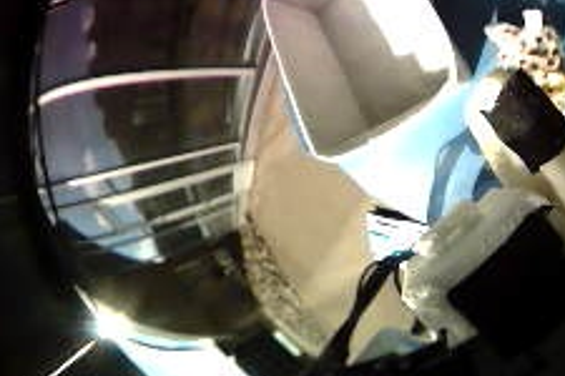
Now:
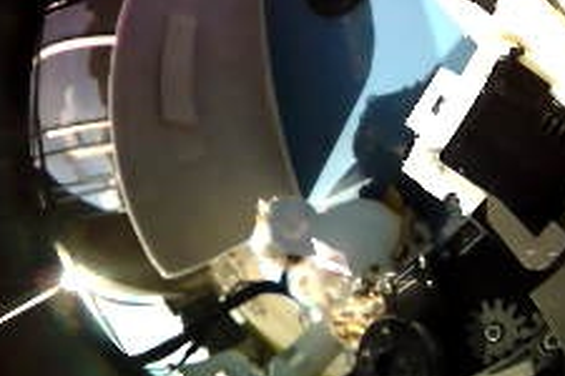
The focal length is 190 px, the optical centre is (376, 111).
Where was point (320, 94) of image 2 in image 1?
[473, 2]
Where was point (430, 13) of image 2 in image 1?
out of view
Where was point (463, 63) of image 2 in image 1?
out of view
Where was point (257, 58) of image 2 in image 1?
out of view
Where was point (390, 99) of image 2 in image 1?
out of view
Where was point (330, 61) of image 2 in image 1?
out of view
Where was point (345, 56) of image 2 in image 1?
out of view
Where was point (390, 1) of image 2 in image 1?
out of view
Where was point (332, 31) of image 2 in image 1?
out of view
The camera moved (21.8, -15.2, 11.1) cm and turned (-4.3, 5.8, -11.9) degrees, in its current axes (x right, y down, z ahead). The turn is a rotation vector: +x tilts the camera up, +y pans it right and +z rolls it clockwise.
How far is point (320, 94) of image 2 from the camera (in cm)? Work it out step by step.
Same point in image 1: (473, 2)
Lens distortion: too large to triangulate
Estimated depth ≈ 16.1 cm
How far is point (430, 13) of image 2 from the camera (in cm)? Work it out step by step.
Same point in image 1: out of view, so can't triangulate
Estimated depth ≈ 11.1 cm
